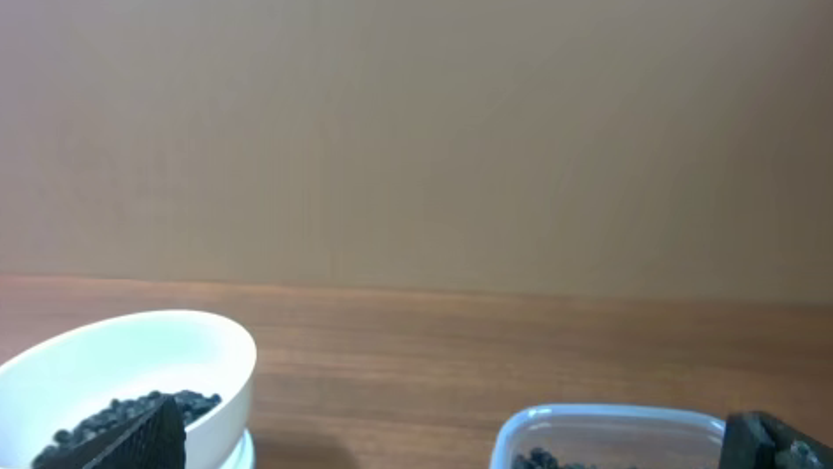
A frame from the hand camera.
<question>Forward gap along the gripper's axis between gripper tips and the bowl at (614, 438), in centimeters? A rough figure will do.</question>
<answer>21 centimeters</answer>
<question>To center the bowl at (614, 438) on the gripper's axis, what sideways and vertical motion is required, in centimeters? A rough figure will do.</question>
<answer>Right 10 centimeters, down 21 centimeters</answer>
